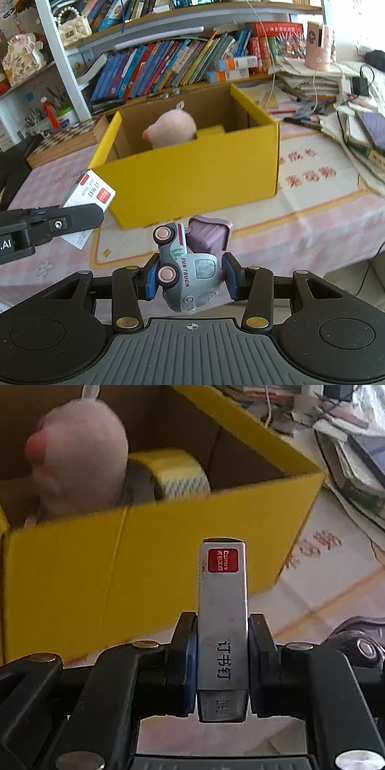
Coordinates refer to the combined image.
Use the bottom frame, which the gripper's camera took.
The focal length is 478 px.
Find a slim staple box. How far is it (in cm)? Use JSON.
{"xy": [222, 630], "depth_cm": 12.1}
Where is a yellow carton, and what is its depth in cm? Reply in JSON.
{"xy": [135, 560], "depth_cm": 26.5}
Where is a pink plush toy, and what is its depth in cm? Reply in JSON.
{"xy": [81, 455], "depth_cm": 32.4}
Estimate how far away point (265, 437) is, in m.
0.39
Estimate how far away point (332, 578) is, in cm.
45.0
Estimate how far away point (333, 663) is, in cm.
9.1
